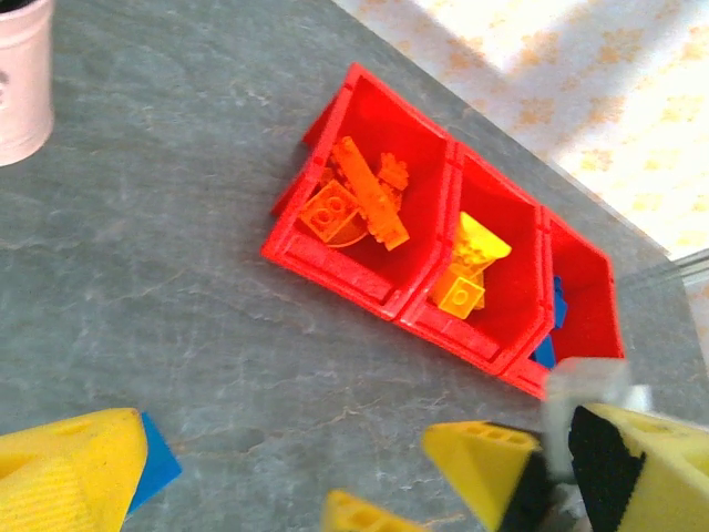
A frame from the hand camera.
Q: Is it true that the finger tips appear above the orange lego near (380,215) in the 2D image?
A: No.
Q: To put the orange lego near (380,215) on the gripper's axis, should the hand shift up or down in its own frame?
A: Move the gripper down.
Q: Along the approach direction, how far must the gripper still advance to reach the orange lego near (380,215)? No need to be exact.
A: That'd be 0.25 meters.
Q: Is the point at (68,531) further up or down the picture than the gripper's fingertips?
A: The point at (68,531) is further down in the picture.
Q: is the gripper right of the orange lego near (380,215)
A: no
